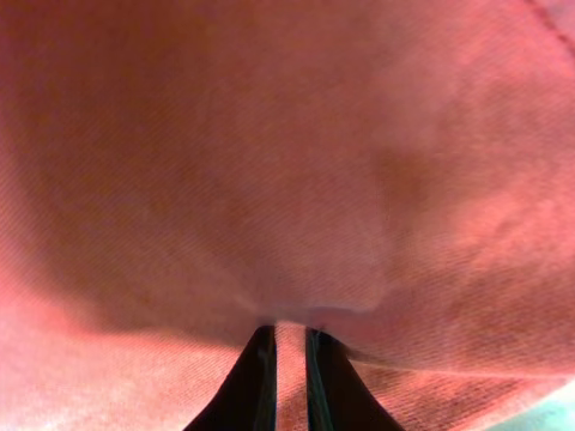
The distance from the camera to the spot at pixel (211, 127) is 8.8 centimeters.
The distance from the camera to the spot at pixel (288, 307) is 10.0 centimeters.
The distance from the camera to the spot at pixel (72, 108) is 8.9 centimeters.
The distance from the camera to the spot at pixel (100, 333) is 10.8 centimeters.
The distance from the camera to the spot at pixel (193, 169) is 9.2 centimeters.
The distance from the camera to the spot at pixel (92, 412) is 11.6 centimeters.
